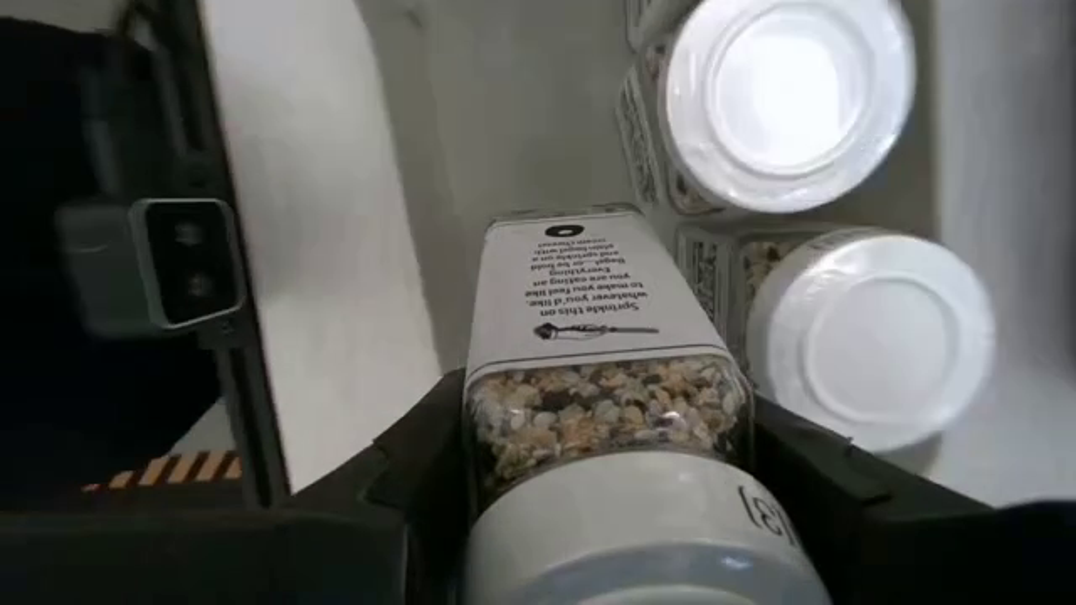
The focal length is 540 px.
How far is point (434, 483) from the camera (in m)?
0.071
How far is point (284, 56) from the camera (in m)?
0.213
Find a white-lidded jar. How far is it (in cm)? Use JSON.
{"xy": [785, 91], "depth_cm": 10.5}
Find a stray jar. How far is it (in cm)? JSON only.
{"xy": [602, 372], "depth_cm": 7.9}
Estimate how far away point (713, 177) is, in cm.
11.1
